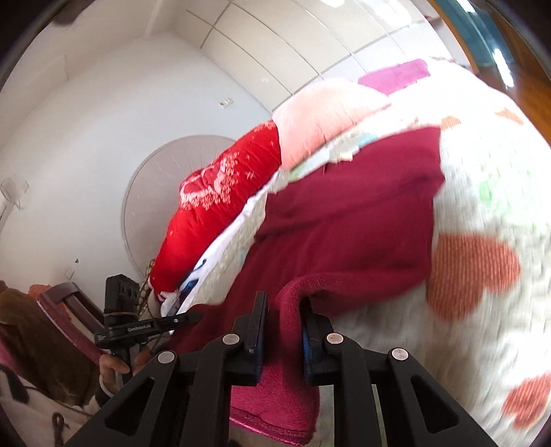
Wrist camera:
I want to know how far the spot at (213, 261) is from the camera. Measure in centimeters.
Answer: 65.5
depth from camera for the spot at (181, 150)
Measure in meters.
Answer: 1.565
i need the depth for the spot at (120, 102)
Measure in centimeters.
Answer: 118.7
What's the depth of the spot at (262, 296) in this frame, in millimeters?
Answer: 109
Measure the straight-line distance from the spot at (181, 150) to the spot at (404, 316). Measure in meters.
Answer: 1.902
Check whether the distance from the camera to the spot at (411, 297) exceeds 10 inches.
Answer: No
